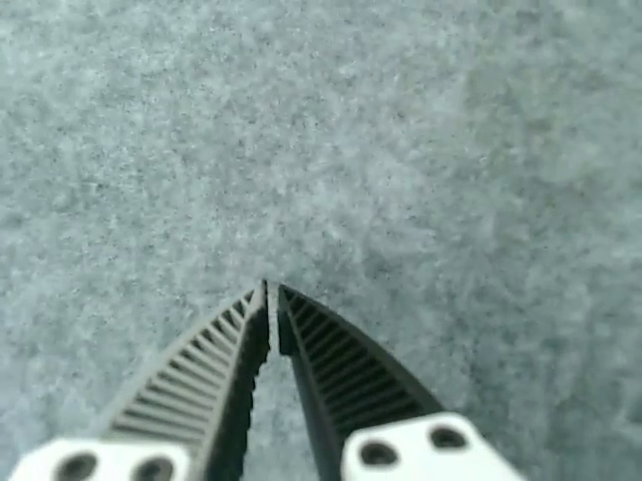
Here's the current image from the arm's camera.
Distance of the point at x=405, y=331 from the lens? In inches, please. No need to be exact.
It's about 6 in away.

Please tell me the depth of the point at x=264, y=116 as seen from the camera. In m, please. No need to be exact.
Roughly 0.16 m.

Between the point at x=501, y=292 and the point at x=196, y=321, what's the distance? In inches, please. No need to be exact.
roughly 4 in

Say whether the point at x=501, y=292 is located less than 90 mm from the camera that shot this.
No

